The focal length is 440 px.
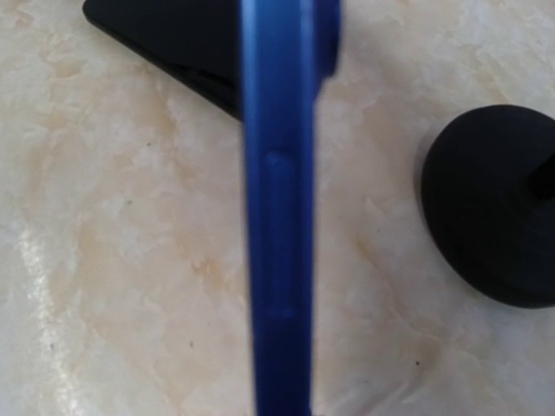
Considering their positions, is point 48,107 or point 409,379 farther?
point 48,107

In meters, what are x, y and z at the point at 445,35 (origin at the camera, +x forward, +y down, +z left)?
(0.264, -0.112, -0.111)

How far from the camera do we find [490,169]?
206 millimetres

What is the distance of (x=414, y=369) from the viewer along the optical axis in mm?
186

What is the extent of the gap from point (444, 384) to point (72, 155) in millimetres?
215

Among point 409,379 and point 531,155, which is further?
point 531,155

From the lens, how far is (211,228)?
0.684ft

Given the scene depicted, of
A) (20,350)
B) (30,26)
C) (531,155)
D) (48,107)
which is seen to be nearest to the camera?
(20,350)

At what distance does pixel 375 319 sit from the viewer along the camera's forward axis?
0.638 feet

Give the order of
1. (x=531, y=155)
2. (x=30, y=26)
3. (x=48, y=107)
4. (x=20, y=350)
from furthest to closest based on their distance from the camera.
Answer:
(x=30, y=26) → (x=48, y=107) → (x=531, y=155) → (x=20, y=350)

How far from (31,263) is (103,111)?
91 mm

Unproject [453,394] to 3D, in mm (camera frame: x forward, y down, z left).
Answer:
(182, 84, -81)

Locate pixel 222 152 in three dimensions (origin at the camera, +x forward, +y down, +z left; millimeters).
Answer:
(224, -28, 26)

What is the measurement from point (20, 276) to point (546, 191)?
0.254m

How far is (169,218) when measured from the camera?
21.0 centimetres

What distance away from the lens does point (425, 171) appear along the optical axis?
0.718 ft

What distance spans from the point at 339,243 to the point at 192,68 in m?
0.124

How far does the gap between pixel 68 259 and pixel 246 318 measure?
9.0cm

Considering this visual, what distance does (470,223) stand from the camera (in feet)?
0.648

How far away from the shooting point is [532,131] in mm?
217

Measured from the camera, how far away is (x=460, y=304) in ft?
0.650

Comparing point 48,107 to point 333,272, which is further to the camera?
point 48,107

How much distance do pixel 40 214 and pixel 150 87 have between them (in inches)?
3.59
